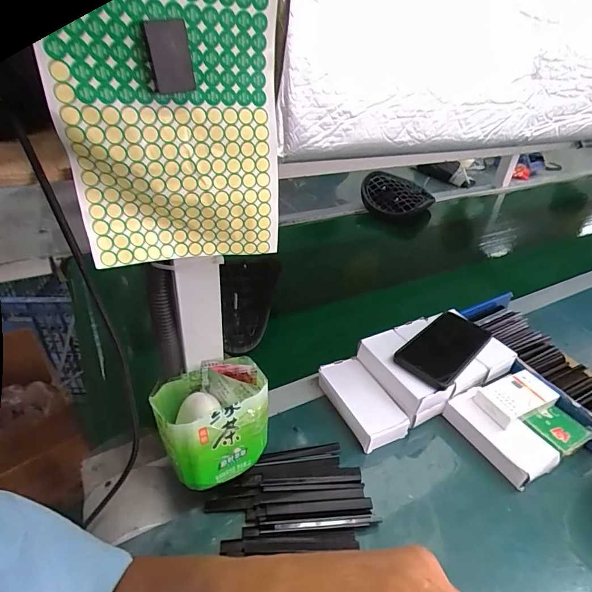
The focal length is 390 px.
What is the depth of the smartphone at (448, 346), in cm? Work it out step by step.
Edges: (467, 319), (416, 378)
Physical size parallel to the image plane ≈ 11.0 cm
Size in the image = √((467 - 416)² + (378 - 319)²) = 78 px
Depth = focal length × physical size / size in the image = 390 × 11.0 / 78 = 55.0 cm
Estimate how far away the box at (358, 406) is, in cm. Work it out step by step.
Edges: (336, 361), (392, 442)
Physical size parallel to the image plane ≈ 13.2 cm
Size in the image = √((392 - 336)² + (442 - 361)²) = 98 px
Depth = focal length × physical size / size in the image = 390 × 13.2 / 98 = 52.5 cm
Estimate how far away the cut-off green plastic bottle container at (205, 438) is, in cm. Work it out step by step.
Edges: (160, 437), (268, 386)
Physical size parallel to the image plane ≈ 12.2 cm
Size in the image = √((268 - 160)² + (437 - 386)²) = 119 px
Depth = focal length × physical size / size in the image = 390 × 12.2 / 119 = 40.0 cm
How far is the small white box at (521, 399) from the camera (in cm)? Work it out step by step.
Edges: (472, 397), (558, 394)
Physical size parallel to the image plane ≈ 11.5 cm
Size in the image = √((558 - 472)² + (397 - 394)²) = 86 px
Depth = focal length × physical size / size in the image = 390 × 11.5 / 86 = 52.2 cm
